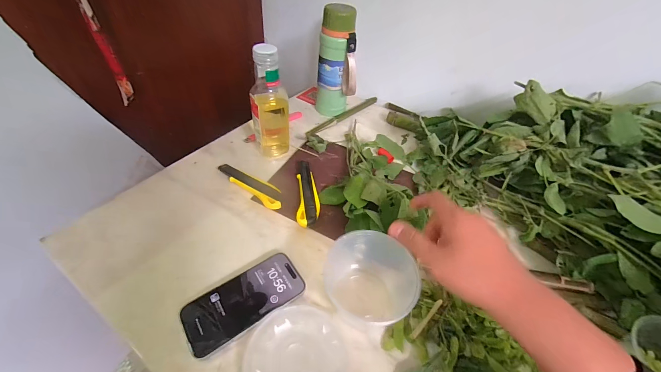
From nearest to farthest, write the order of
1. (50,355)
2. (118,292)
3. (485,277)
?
(485,277) → (118,292) → (50,355)

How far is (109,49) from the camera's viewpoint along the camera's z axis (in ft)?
1.656

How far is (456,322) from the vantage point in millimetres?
349

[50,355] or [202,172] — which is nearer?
[202,172]

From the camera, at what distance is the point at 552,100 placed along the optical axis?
1.441ft

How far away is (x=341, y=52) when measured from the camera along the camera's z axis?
22.86 inches

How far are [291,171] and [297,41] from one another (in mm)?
518

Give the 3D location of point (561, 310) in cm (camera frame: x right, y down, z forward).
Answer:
(18.5, 10.0, 22.3)

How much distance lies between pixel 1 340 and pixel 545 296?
3.521ft

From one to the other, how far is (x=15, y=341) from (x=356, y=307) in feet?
3.003

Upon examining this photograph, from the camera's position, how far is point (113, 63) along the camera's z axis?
0.524 meters

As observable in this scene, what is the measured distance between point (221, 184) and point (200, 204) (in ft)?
0.165

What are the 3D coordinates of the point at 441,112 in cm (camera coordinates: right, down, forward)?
(26.6, -17.7, 66.6)

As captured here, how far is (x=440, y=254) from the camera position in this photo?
263 mm

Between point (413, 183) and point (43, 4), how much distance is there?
69.7cm

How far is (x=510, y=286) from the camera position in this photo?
0.778 ft

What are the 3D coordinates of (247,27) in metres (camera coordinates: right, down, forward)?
(-0.242, -0.459, 0.808)

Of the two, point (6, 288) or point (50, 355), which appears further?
point (50, 355)

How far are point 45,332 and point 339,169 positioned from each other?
992mm

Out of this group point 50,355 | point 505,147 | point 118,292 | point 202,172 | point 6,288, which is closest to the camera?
point 118,292

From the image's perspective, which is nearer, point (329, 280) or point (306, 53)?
point (329, 280)

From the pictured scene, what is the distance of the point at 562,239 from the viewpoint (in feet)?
1.403

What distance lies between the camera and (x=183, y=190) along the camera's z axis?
0.488 m
